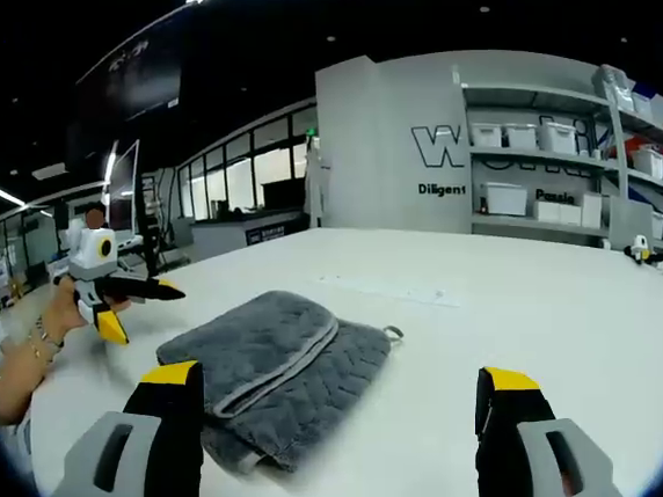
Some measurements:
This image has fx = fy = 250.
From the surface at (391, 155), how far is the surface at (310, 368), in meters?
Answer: 2.646 meters
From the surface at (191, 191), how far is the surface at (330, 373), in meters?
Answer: 6.749 meters
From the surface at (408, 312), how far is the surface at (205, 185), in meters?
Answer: 6.060 meters
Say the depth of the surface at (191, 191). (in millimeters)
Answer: 5601 millimeters
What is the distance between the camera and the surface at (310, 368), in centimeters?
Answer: 18.1 centimeters
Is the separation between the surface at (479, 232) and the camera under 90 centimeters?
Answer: no
